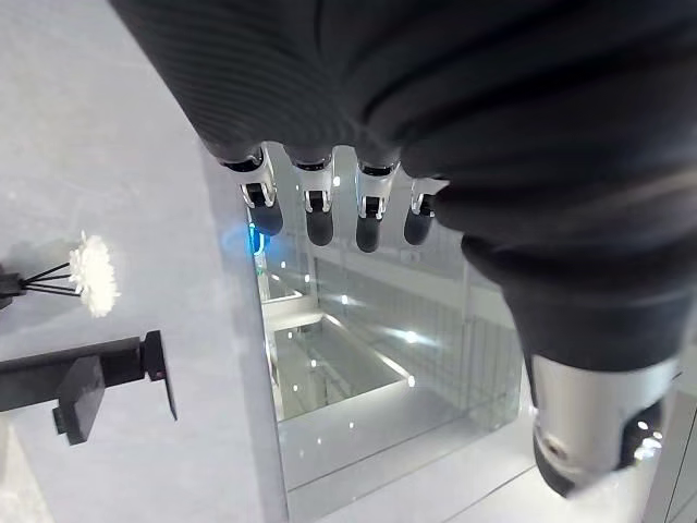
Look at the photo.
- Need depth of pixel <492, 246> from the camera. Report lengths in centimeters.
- Roughly 6.2 cm.
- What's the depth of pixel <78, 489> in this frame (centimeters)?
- Roughly 39.8 cm.
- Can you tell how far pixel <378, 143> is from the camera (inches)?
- Roughly 2.7 in.
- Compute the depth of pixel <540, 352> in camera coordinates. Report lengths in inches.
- Roughly 2.4 in.
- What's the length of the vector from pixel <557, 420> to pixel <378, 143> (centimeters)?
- Roughly 6.5 cm.
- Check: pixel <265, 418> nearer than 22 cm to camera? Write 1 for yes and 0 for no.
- 0
